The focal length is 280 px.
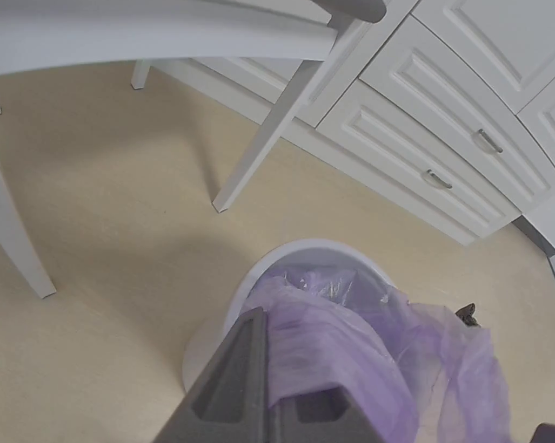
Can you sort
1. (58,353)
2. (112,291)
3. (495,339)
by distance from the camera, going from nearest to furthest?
(58,353), (112,291), (495,339)

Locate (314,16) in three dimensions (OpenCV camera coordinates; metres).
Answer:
(0.083, -0.420, 0.479)

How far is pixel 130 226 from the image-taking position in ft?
1.42

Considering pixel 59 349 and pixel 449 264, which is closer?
pixel 59 349

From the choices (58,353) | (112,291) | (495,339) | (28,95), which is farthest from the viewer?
(495,339)

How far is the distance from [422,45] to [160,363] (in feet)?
2.47

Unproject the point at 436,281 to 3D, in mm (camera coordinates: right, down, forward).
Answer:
(481, 196, 793)

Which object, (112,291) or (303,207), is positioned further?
(303,207)

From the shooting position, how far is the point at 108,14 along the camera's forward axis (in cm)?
9.6

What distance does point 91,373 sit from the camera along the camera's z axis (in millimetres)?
310

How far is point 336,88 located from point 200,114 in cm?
34.1

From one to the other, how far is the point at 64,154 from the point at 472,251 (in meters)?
1.36

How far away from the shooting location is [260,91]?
0.64 m

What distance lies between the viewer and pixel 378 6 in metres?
0.21

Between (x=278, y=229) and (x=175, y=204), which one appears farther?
(x=278, y=229)

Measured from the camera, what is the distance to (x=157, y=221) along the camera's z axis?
0.47 metres

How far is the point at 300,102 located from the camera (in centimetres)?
33.8

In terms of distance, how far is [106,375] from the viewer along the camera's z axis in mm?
320

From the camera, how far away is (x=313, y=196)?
70.2cm

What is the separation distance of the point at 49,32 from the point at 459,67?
708 mm

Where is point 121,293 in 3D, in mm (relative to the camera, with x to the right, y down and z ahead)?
(-228, 114, 381)

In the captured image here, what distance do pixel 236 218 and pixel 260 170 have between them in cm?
15.7

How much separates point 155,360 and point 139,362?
2.3cm
